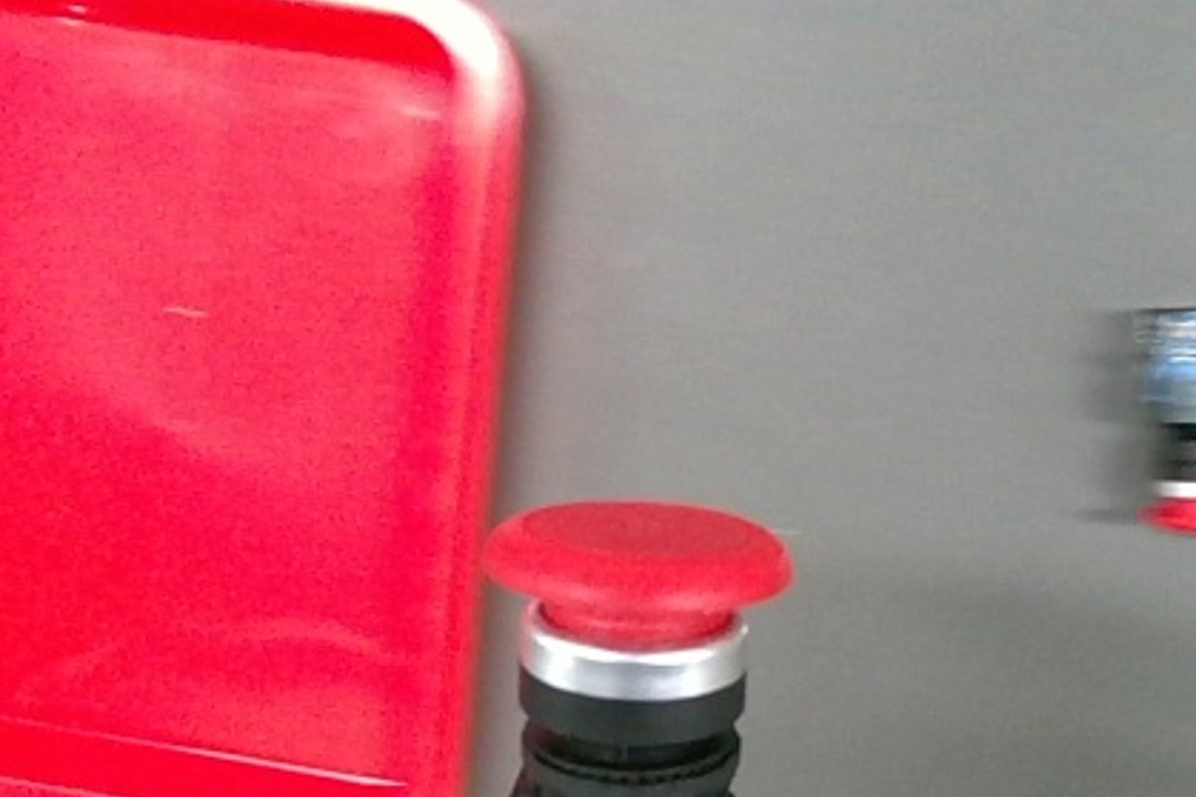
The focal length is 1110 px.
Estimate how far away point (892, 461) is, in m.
0.415
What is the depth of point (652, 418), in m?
0.418
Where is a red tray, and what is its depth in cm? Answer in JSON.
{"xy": [144, 224], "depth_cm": 41.5}
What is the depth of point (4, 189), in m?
0.416
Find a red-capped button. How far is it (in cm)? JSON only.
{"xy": [632, 575], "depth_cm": 13.2}
